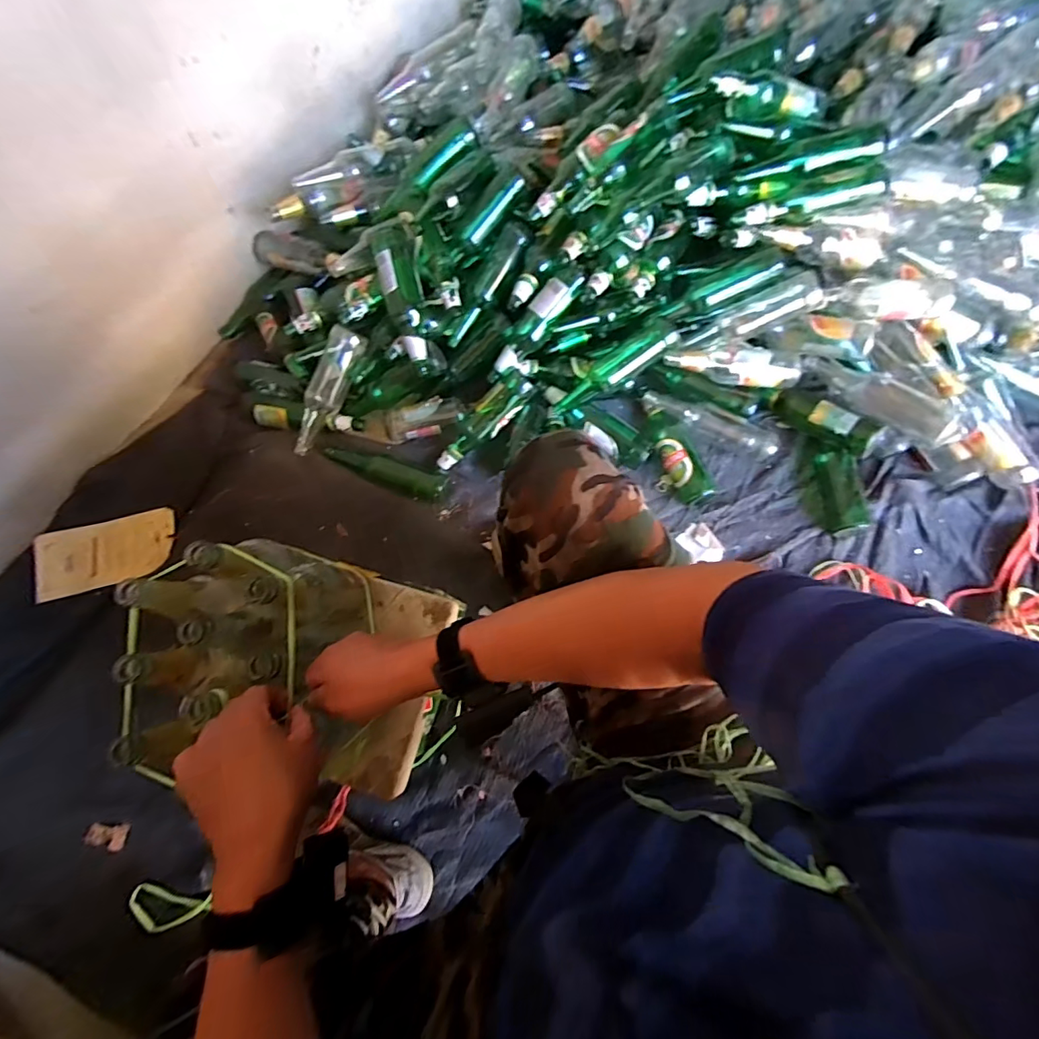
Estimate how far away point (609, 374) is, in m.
0.943
